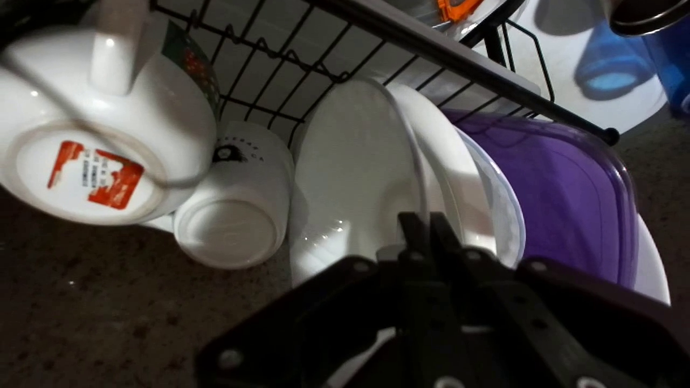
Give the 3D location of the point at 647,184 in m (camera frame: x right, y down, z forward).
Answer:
(0.466, -0.016, 0.618)

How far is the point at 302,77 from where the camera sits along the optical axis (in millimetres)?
299

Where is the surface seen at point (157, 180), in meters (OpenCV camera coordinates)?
(-0.103, -0.008, 0.214)

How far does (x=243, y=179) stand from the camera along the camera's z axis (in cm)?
27.6

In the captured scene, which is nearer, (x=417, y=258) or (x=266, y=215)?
(x=417, y=258)

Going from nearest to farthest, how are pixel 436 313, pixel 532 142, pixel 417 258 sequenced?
pixel 436 313 → pixel 417 258 → pixel 532 142

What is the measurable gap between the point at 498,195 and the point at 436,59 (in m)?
0.10

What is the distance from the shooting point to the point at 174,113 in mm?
205

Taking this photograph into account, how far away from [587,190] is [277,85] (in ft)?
0.77

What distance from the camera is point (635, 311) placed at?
0.10 metres

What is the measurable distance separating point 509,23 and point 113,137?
1.435 feet

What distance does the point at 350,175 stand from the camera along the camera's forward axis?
0.23 m

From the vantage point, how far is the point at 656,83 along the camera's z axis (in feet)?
1.87

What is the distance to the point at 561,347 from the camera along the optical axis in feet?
0.26

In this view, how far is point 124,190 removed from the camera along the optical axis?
0.693 feet

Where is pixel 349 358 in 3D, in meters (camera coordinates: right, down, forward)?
(0.000, 0.048, 0.117)

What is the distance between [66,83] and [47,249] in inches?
7.61

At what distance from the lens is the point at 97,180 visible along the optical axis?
0.666 ft

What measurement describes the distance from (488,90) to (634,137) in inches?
21.40

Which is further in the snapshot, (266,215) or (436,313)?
(266,215)

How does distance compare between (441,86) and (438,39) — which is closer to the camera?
(438,39)

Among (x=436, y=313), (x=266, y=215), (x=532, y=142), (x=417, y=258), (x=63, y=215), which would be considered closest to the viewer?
(x=436, y=313)

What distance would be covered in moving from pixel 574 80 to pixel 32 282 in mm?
695
